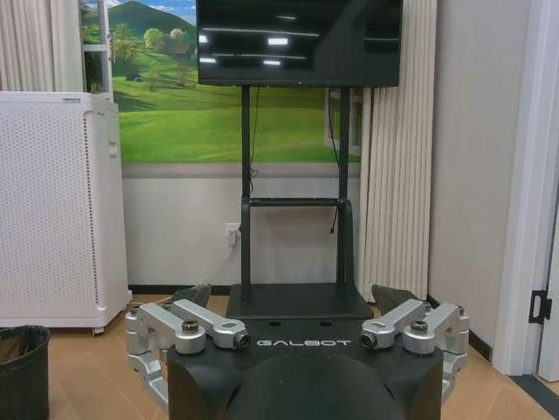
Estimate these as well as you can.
The surface at x=532, y=264 from the surface at x=47, y=206, distance? 1.91 m.
Distance from camera: which is greater, the surface at x=495, y=162 or the surface at x=45, y=84? The surface at x=45, y=84.
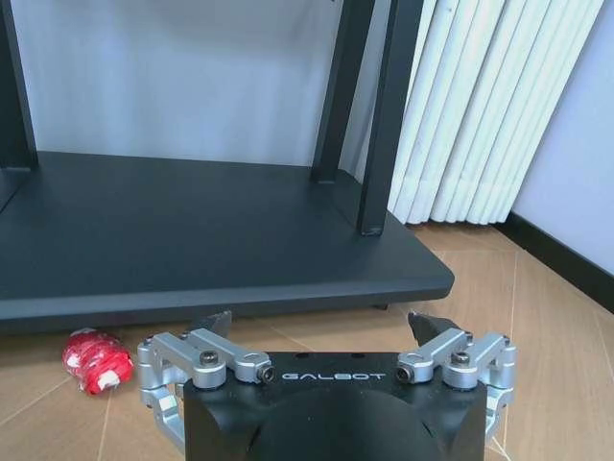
The surface at x=520, y=16 from the surface at x=285, y=263, distance? 0.61 m.
Distance from camera: which is greater, the surface at x=389, y=40 or the surface at x=520, y=16? The surface at x=520, y=16.
